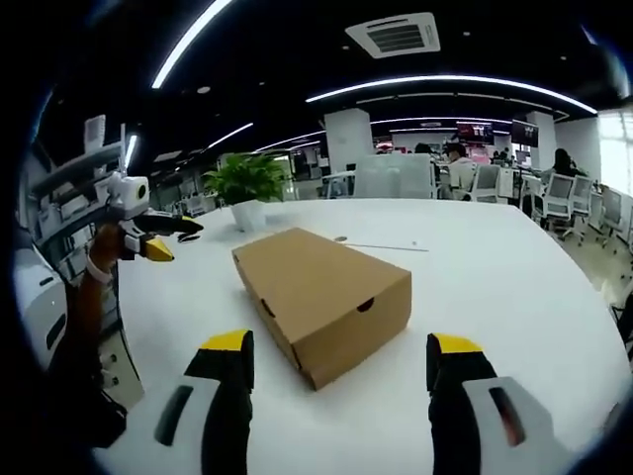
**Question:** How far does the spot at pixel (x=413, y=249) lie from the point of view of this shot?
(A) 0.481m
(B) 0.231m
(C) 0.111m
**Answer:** (A) 0.481m

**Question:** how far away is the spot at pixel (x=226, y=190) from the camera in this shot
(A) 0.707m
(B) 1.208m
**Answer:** (A) 0.707m

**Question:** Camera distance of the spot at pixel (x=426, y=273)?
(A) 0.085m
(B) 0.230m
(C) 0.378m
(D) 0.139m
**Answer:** (C) 0.378m

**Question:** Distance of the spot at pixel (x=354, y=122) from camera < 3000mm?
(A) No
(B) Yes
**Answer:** (A) No

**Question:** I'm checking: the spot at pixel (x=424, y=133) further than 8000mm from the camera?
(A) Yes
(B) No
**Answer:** (B) No

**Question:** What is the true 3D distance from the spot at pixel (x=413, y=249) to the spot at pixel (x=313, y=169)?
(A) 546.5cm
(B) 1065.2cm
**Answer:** (A) 546.5cm

